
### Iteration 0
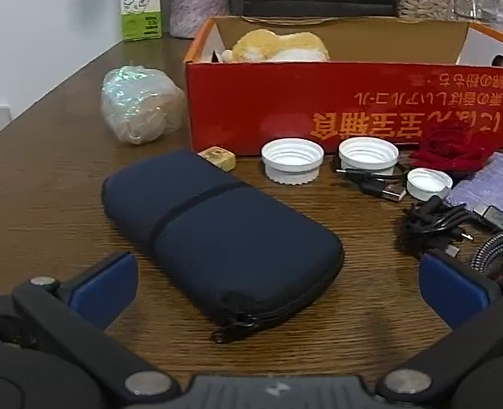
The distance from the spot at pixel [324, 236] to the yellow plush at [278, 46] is 0.280m.
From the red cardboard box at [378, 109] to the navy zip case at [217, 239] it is 0.172m.
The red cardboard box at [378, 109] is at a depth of 0.306m.
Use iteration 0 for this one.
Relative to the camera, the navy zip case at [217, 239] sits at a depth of 0.201m.

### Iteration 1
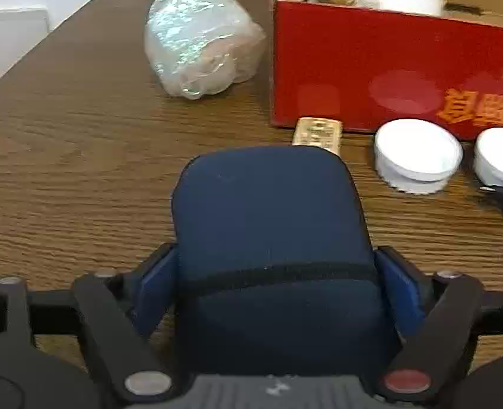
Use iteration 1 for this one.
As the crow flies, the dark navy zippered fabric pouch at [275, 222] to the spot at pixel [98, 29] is 0.290m.

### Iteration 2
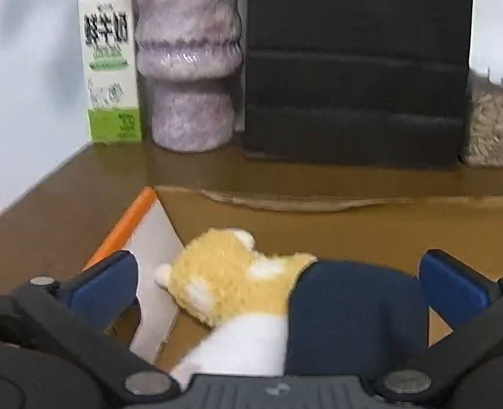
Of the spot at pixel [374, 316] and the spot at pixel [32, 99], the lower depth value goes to the spot at pixel [374, 316].
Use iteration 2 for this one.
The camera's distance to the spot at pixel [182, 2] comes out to 0.455m.
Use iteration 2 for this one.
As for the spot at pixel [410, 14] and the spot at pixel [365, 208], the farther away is the spot at pixel [410, 14].
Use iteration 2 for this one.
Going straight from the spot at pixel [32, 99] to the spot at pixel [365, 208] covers 0.644m.
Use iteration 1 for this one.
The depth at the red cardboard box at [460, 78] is 0.194m.
